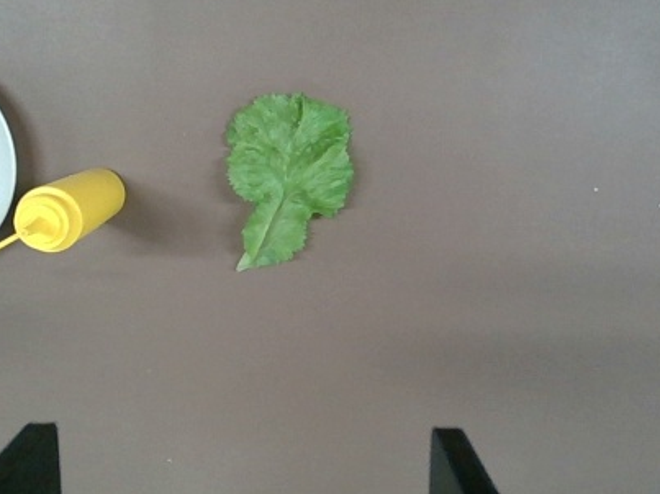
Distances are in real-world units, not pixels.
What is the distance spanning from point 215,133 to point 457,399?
0.348 meters

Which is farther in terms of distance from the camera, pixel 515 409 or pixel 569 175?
pixel 515 409

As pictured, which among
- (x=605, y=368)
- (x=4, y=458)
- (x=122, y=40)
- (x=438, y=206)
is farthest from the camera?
(x=605, y=368)

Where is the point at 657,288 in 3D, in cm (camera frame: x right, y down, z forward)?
(31.2, 3.9, 62.5)

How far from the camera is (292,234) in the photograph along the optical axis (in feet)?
1.871

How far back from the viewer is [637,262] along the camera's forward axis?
61.7cm

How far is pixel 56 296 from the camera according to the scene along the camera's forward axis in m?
0.590

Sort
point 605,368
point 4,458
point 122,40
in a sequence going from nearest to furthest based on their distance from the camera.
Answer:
point 4,458
point 122,40
point 605,368

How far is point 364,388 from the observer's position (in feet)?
2.063

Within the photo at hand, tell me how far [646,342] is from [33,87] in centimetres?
62.5

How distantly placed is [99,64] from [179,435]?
36.4cm

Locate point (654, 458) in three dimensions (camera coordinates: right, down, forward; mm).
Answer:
(325, 212, 665)

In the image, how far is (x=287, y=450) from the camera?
0.639 m

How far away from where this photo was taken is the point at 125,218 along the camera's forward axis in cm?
57.7

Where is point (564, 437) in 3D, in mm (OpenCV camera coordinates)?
(232, 189, 654)

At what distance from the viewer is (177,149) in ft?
1.858

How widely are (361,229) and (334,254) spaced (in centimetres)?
3.4

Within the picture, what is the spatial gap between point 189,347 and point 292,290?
4.51 inches

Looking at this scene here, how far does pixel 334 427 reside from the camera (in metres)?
0.636

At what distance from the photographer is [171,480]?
0.639 metres

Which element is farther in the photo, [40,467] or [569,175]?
[569,175]

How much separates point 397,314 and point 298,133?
0.198m
